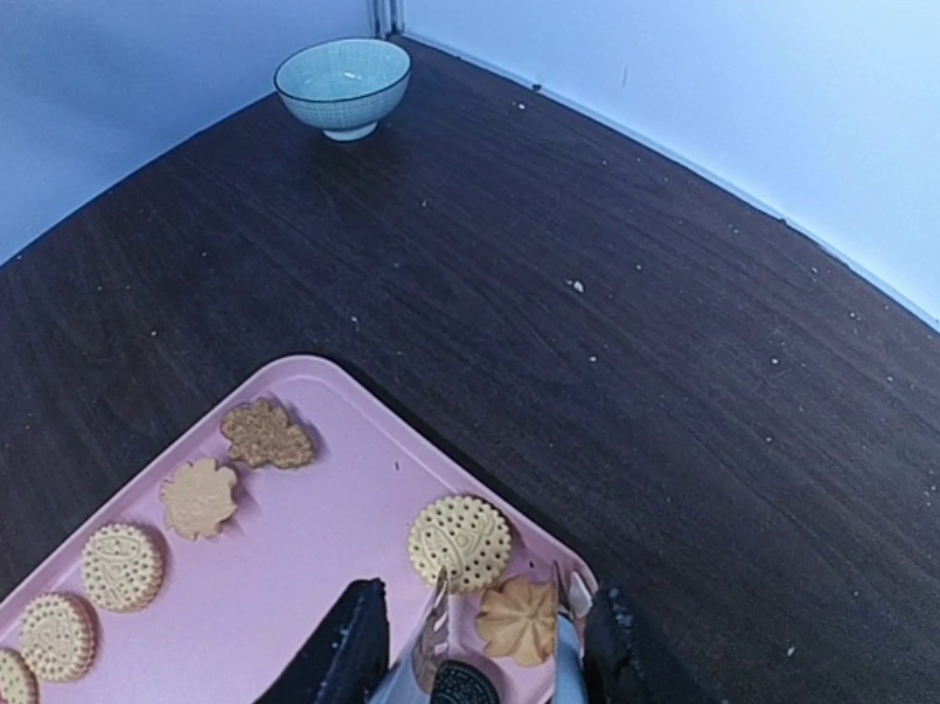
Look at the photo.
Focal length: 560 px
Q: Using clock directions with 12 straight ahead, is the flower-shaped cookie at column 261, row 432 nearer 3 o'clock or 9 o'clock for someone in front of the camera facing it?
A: 3 o'clock
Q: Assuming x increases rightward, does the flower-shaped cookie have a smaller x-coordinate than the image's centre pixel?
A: yes
